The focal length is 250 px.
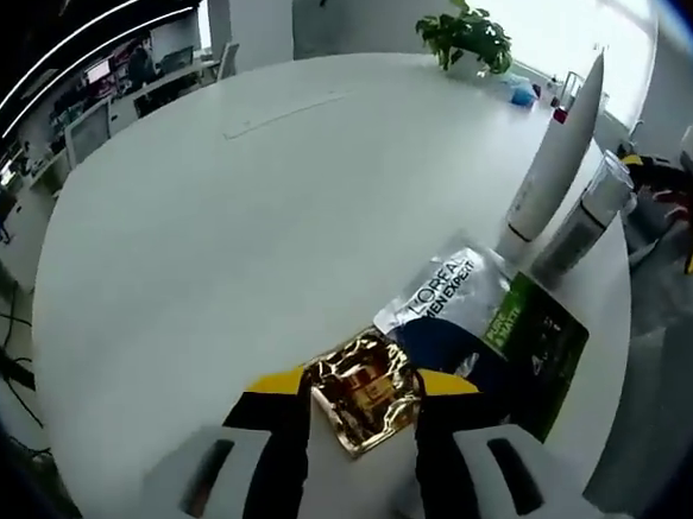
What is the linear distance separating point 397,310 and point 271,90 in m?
0.565

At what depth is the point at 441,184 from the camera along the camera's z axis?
0.808 feet

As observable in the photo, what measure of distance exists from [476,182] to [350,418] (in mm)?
267

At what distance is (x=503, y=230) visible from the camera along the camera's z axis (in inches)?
7.04

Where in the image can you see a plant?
(464,31)

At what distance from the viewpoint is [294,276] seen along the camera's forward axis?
179mm

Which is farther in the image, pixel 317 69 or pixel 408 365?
pixel 317 69

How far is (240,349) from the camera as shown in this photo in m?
0.146

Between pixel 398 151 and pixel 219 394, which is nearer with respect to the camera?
pixel 219 394

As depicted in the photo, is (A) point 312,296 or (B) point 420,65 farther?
(B) point 420,65

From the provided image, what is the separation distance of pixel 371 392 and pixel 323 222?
13.9 centimetres

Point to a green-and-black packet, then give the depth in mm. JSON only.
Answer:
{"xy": [541, 336], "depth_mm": 140}

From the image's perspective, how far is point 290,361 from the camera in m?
0.143

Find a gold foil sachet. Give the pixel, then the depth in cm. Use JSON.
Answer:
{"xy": [363, 390], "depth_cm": 13.0}

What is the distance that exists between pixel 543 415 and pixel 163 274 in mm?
319

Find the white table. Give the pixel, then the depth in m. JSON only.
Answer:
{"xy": [208, 235], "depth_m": 0.203}

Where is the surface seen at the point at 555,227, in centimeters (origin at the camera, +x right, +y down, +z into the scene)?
(24.1, -3.7, 21.5)

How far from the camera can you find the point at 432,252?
7.58 inches

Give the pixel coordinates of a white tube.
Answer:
(559,146)

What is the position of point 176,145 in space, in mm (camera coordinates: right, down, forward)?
(-295, -195, 328)

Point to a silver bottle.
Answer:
(583, 217)

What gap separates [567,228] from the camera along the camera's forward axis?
0.430ft

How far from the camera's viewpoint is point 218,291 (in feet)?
0.559
